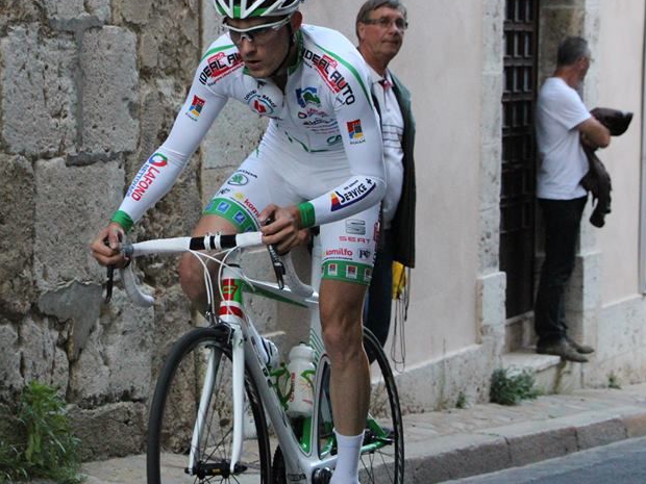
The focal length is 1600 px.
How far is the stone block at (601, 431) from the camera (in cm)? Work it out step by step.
Edges: (577, 439), (624, 427)
True size: about 27.5 cm
Size in pixels = sqrt((624 - 577)^2 + (439 - 427)^2) = 49 px
Depth = focal length * true size / size in pixels = 1600 * 27.5 / 49 = 898.0 cm
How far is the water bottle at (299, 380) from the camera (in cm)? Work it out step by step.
Edges: (303, 343), (297, 417)
True size: about 23.7 cm
Size in pixels = sqrt((303 - 297)^2 + (417 - 343)^2) = 74 px
Depth = focal length * true size / size in pixels = 1600 * 23.7 / 74 = 512.4 cm
